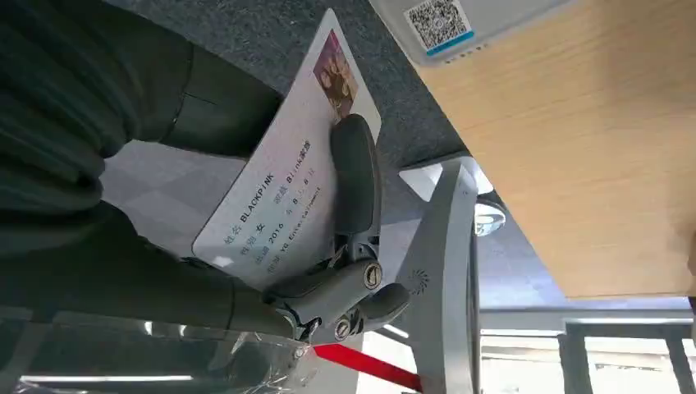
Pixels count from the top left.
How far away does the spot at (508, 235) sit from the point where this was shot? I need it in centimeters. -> The depth is 190.6 cm.
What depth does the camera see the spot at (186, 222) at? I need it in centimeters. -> Around 252.1 cm.
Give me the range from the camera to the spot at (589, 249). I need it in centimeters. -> 36.7 cm from the camera.
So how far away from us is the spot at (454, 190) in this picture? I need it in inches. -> The camera is 53.8 in from the spot at (454, 190).
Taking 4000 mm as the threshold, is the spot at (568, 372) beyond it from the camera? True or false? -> False.
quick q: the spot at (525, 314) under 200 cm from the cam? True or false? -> False.
